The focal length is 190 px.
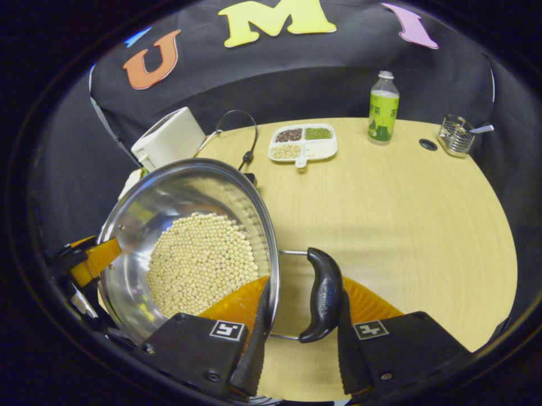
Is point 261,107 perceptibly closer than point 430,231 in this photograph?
No

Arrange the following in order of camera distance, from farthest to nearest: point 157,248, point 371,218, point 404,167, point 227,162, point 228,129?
point 228,129 > point 227,162 > point 404,167 > point 371,218 > point 157,248

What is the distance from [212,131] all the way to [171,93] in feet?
0.851

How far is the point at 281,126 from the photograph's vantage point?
0.516 m

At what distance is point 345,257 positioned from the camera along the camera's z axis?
9.43 inches

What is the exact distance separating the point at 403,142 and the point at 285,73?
0.435 m

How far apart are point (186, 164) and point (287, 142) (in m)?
0.284

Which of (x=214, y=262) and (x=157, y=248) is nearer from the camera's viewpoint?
(x=214, y=262)

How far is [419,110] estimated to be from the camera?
426mm

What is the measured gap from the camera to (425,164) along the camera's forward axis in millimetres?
294

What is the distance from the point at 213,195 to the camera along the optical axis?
22.4 centimetres

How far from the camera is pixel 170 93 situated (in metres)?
0.479

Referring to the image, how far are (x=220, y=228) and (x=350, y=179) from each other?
0.263 meters

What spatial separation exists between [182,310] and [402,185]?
439 mm

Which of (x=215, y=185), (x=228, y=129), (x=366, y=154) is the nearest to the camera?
(x=215, y=185)

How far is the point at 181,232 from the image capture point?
0.797ft

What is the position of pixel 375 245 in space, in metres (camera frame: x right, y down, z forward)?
(0.159, 0.075, 0.237)

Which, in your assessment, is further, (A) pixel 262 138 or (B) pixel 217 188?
(A) pixel 262 138

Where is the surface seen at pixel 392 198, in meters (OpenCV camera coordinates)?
(0.221, -0.010, 0.276)

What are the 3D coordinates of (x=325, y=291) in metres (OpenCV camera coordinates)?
(0.033, 0.065, 0.100)

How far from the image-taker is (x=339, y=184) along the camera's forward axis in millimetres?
329

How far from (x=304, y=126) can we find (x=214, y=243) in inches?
16.40

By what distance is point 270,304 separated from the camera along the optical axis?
10.2 centimetres
